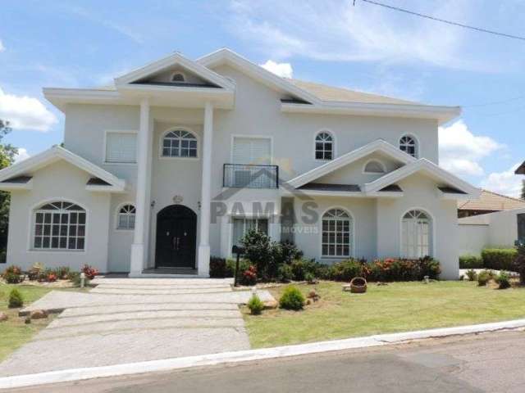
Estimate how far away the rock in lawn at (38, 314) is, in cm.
997.7
